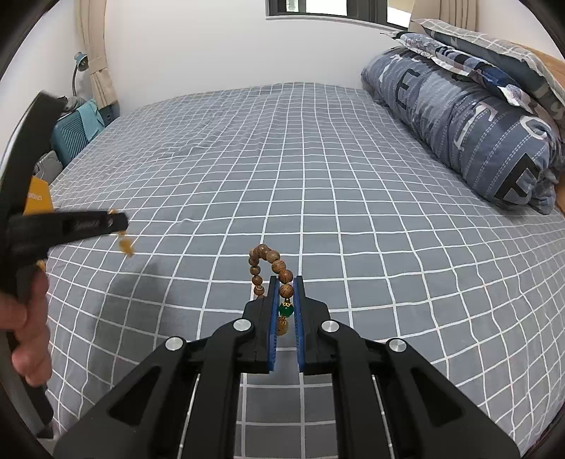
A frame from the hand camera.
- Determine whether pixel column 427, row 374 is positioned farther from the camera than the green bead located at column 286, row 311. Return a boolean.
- false
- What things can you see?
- I can see a bed with a checked sheet, rolled-up bedding, a string of beads, two black grippers, a hand, a curtain and a window.
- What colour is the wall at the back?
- The wall is white.
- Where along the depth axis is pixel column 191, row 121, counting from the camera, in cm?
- The depth is 71.6 centimetres.
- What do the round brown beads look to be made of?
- They look like they are made of wood.
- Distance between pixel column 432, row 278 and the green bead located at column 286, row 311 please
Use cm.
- 20.5 centimetres
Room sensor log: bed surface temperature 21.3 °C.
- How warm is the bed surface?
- 21.3 °C
